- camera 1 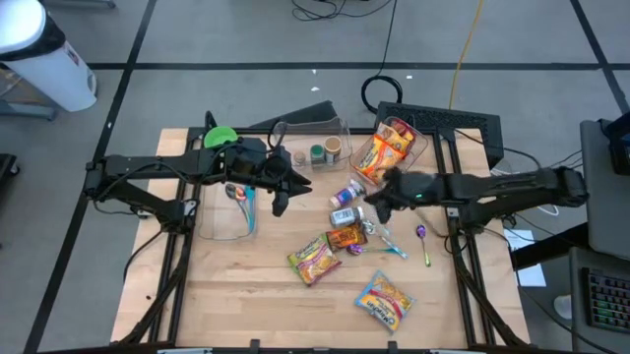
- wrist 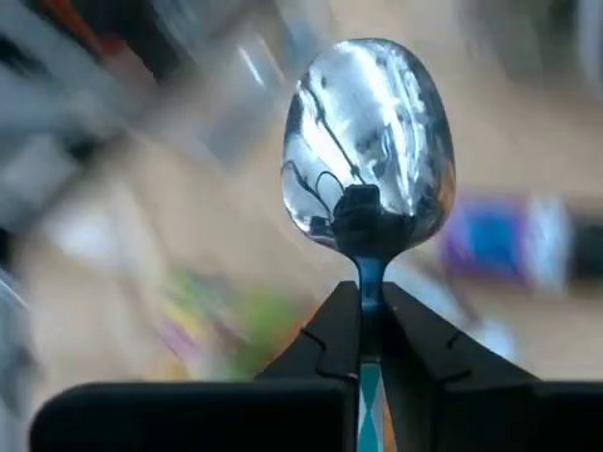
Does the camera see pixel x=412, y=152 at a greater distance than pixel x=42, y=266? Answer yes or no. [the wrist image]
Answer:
No
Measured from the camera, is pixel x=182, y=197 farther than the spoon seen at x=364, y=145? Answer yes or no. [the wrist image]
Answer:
Yes
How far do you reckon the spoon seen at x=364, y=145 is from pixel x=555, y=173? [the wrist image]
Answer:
About 232 mm
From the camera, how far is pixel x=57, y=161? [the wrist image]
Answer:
About 638 mm
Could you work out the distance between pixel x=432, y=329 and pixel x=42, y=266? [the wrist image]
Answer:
About 627 mm
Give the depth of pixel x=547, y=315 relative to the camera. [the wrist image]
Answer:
About 228 mm
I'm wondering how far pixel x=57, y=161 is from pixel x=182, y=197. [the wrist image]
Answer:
About 297 mm
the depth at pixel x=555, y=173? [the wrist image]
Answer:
About 260 mm
